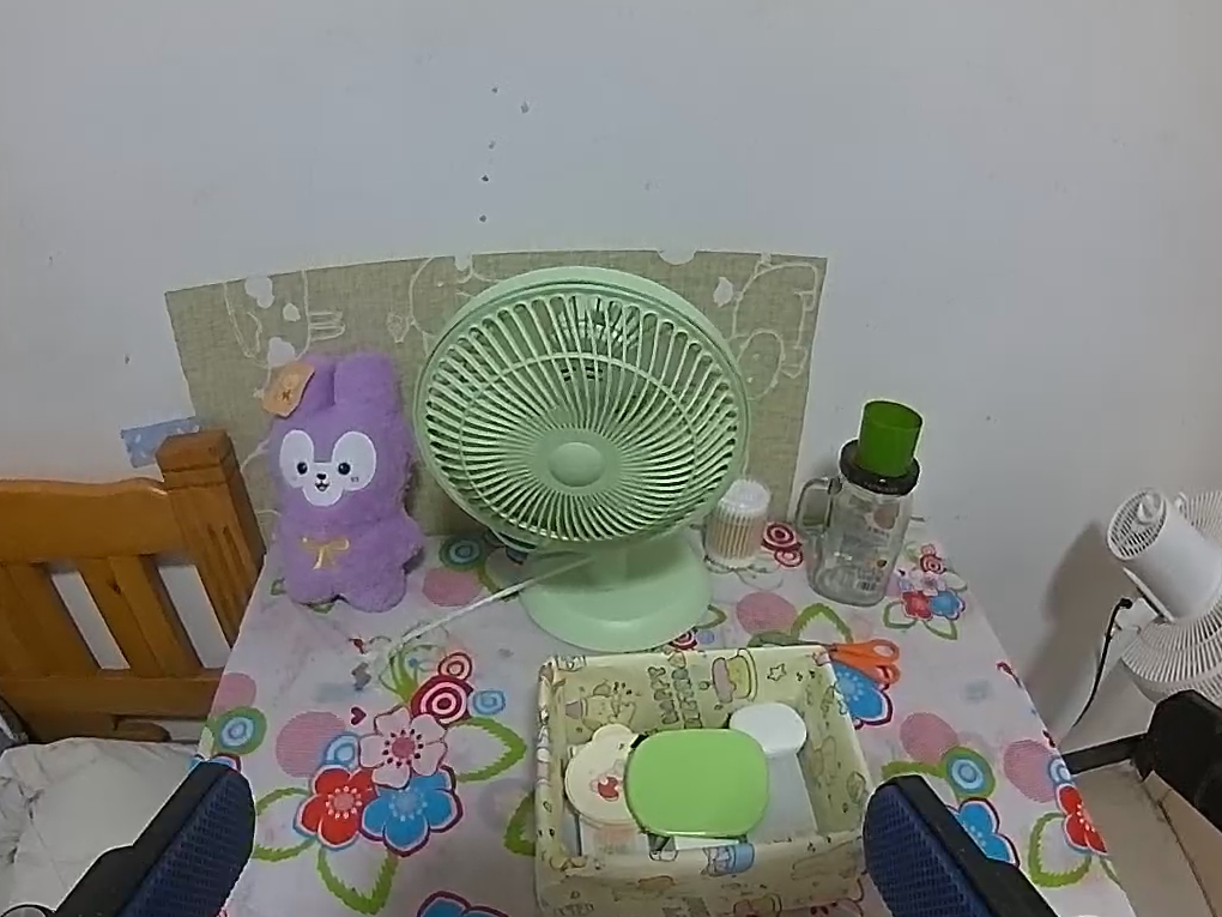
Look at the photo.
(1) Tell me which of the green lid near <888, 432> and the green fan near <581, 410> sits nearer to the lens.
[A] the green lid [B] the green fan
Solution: B
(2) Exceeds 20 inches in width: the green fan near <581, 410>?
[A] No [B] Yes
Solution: A
